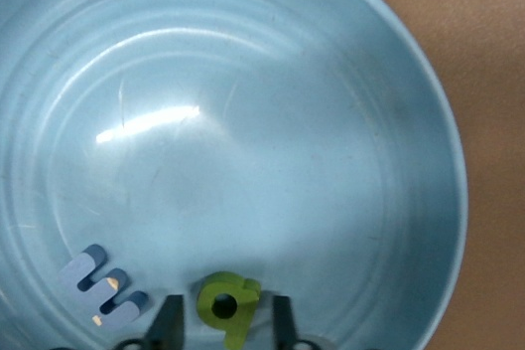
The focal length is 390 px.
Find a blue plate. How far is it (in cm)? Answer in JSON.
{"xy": [201, 109], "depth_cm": 14.7}
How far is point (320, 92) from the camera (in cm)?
13.9
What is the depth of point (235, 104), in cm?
14.5
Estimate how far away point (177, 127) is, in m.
0.150
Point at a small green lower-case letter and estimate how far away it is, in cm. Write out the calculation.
Location: (228, 295)
Edges: (198, 300), (252, 319)
Size in the image = sqrt((252 - 198)^2 + (319 - 300)^2) = 57 px
Actual size ≈ 2.4 cm
Depth = focal length * actual size / size in the image = 390 * 2.4 / 57 = 16.4 cm
